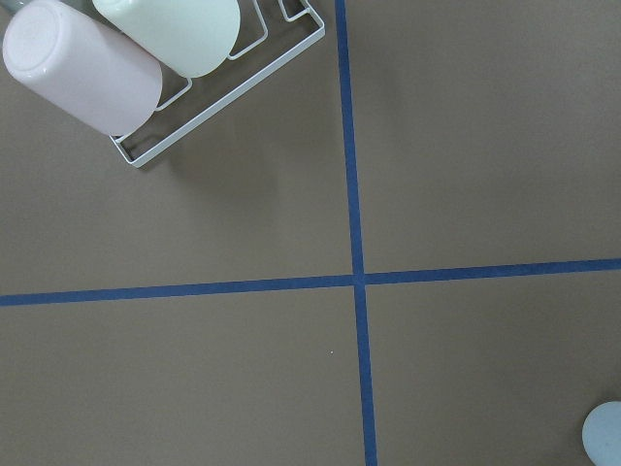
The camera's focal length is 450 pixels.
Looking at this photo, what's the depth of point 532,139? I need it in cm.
Estimated at 40.6 centimetres.
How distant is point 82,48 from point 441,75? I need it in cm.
approx 30.0 centimetres
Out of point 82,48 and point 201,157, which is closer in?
Point 82,48 sits closer.
